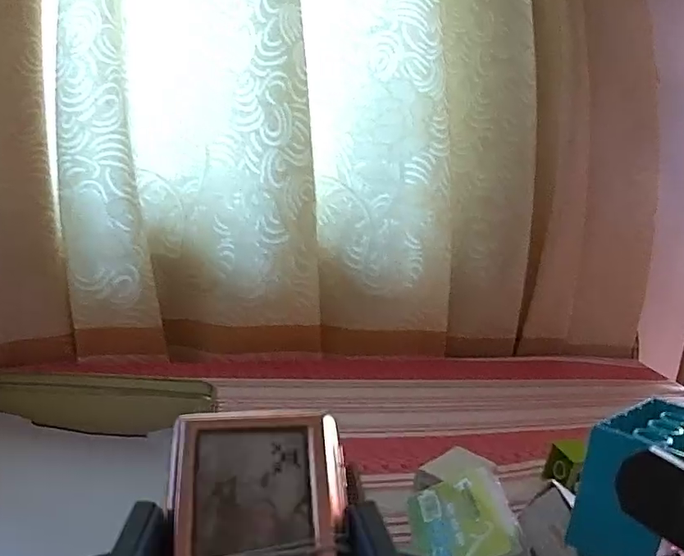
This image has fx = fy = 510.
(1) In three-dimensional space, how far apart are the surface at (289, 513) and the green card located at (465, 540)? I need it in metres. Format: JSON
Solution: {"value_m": 0.143}
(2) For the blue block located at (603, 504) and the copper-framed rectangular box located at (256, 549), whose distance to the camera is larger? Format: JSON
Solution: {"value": "blue block"}
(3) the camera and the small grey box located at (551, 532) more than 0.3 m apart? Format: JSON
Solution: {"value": false}
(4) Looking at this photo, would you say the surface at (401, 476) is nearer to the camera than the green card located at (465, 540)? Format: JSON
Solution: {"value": false}
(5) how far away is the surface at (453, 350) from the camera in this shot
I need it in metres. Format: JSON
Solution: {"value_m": 0.590}
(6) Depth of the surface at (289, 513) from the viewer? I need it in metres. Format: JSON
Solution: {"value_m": 0.102}
